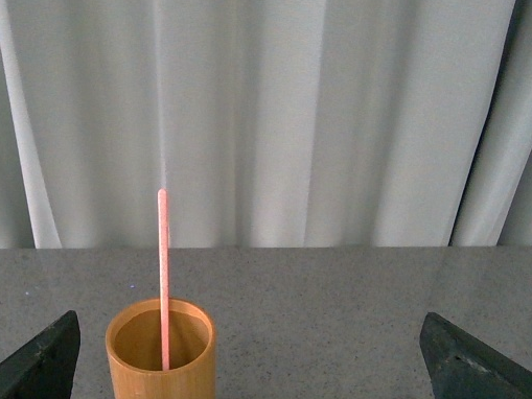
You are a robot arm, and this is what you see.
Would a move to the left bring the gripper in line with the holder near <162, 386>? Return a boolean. true
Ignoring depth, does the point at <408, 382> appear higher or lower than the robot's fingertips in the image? lower
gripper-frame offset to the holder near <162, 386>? left 3.9 cm / down 16.5 cm / forward 11.6 cm
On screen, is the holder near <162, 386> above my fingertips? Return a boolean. false
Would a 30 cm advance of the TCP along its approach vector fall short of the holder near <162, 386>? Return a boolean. false
